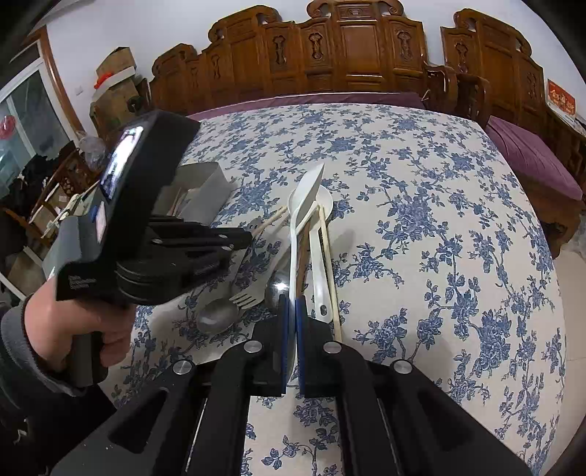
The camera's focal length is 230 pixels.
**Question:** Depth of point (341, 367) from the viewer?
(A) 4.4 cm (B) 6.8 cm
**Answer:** B

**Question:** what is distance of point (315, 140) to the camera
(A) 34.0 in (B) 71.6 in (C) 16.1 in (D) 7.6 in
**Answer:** C

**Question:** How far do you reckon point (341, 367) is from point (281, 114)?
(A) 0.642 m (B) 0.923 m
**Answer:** A

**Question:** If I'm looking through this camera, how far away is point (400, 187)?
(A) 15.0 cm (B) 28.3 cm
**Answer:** B

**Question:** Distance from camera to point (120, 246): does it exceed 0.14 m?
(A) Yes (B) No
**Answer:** B

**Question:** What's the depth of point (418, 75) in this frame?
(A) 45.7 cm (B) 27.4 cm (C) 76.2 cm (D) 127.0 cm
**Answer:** C

